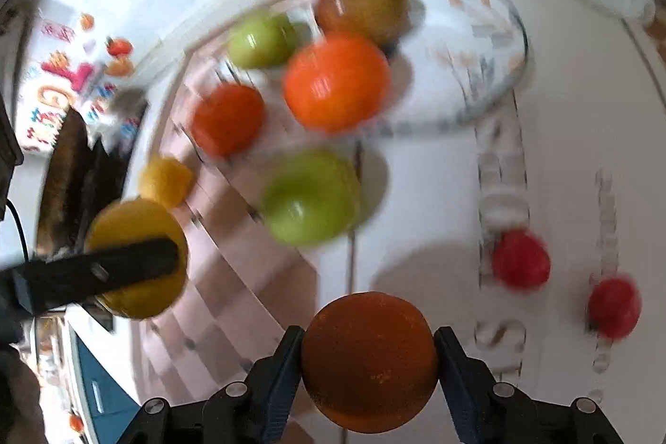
<question>Given the dark orange at (369, 354), is the smaller yellow fruit at (166, 180) left or right of it in the image?
A) left B) right</question>
<answer>A</answer>
<question>Taking the yellow citrus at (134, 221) as the fixed target, in which direction, right or left, must the green fruit at (311, 199) travel within the frame?
A) right B) left</question>
<answer>B</answer>
<question>With the gripper camera view in mind, would the green fruit at (311, 199) be narrower than 120 millimeters?
A) Yes B) No</question>
<answer>A</answer>
<question>Hey, can you tell me whether the yellow citrus is closer to the camera or farther from it than the smaller yellow fruit at (166, 180)?
A) farther B) closer</question>
<answer>B</answer>
<question>From the yellow citrus, which vertical direction in the image leads to the dark orange at (369, 354)? Pick up or down.
A) up B) down</question>
<answer>B</answer>
<question>With respect to the image's vertical axis, is the green fruit at (311, 199) displaced down or up from the dark orange at (369, 354)?
A) up B) down</question>
<answer>A</answer>
<question>Is the green fruit at (311, 199) positioned nearer to the camera than the dark orange at (369, 354), or farther away from it? Pick closer or farther.
A) farther B) closer</question>
<answer>A</answer>
